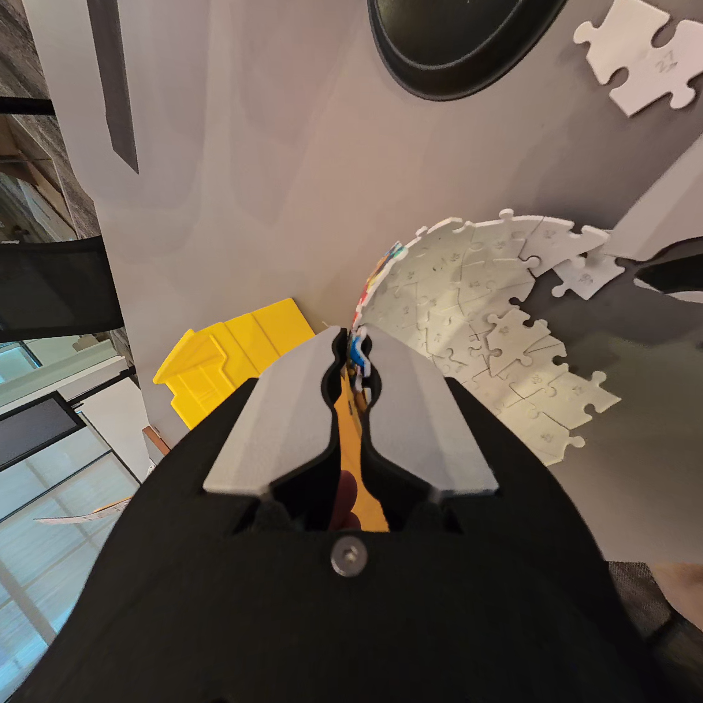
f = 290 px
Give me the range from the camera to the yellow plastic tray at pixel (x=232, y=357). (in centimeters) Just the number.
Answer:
22.6
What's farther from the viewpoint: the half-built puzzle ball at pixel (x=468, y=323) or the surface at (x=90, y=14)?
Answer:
surface at (x=90, y=14)
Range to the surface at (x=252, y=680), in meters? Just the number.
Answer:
0.038
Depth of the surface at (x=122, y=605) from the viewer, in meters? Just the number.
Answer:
0.047
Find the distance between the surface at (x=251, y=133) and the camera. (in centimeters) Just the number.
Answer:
22.2
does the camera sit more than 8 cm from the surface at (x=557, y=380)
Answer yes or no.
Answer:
yes
